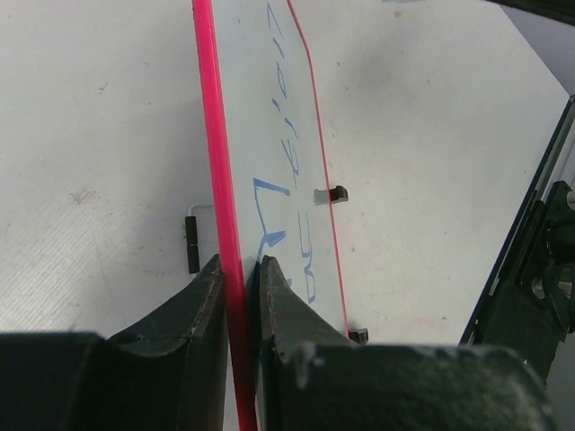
Check whether the distance from the camera to point <519, 303> is below 1 m. Answer yes or no.
=> Yes.
Check whether the distance from the camera to point <17, 280> is below 0.7 m. Answer yes or no.
=> Yes.
Check whether the distance from the camera to point <391, 319> is below 0.2 m. Answer yes or no.
=> No.
Check whether the distance from the camera to point <4, 120> is below 0.4 m. Answer yes or no.
=> Yes.
Check whether the distance from the camera to point <349, 117> is below 0.3 m. Answer yes or no.
=> No.
Check whether the distance from the camera to point <82, 108> is below 0.24 m. Answer yes or no.
=> No.
